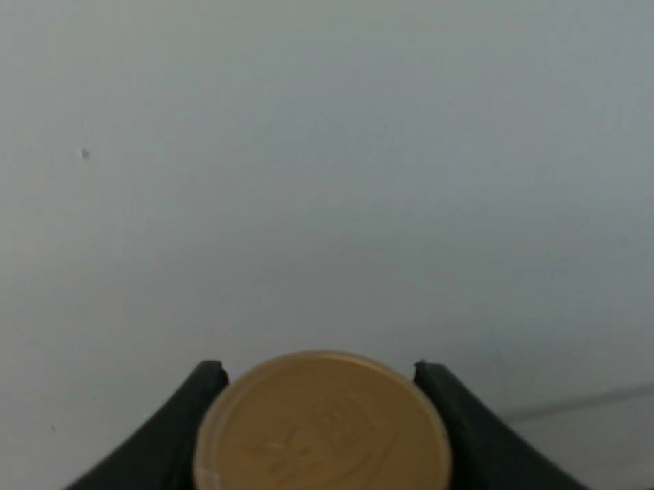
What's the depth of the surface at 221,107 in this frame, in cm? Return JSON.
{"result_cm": 20.1}
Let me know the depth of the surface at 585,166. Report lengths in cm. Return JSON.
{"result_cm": 25.5}
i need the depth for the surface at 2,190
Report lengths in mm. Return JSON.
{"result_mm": 200}
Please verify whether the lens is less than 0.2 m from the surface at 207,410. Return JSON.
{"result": true}
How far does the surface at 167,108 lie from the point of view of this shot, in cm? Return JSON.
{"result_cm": 19.7}
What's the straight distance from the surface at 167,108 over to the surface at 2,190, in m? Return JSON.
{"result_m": 0.061}
